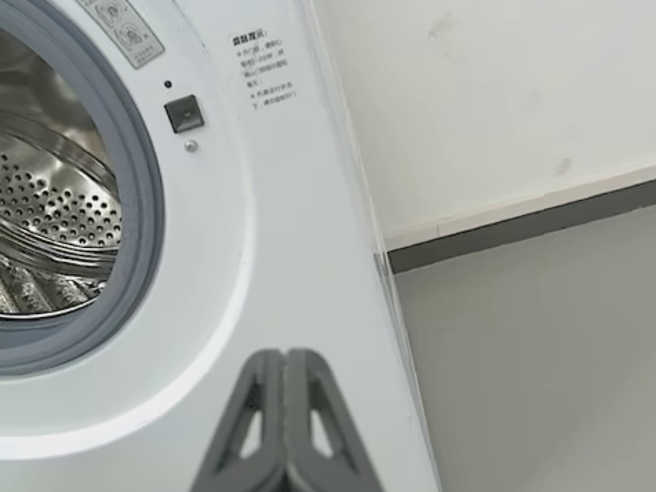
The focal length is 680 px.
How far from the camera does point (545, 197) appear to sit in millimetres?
1133

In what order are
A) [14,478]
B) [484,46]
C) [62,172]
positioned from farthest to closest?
[484,46] → [62,172] → [14,478]

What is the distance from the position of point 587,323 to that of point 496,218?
0.267 meters

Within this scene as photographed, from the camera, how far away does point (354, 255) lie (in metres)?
0.505

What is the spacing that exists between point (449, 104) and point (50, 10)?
0.726 m

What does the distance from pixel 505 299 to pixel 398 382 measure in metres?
0.525

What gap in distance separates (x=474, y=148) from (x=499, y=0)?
0.210 metres

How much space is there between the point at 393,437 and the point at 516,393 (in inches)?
12.55

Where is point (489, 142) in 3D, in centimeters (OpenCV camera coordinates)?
(24.7, -15.8, 110.2)

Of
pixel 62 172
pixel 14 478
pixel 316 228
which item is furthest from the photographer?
pixel 62 172

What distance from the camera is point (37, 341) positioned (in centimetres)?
56.4

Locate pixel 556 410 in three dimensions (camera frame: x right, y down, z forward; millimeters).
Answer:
(269, 195, 810)

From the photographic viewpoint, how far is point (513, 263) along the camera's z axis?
111.9 cm

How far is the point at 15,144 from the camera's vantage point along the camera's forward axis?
2.853ft

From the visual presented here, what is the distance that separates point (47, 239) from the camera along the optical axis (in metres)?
0.926

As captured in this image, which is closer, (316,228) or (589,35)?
(316,228)

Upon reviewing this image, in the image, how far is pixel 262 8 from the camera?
0.430 metres

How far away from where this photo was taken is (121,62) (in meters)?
0.462

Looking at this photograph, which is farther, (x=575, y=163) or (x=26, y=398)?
(x=575, y=163)

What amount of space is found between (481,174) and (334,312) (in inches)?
26.12

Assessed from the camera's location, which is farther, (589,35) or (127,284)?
(589,35)

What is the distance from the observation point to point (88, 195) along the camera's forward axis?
899mm

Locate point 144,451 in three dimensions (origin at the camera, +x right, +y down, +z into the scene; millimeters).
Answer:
(-168, 185, 587)
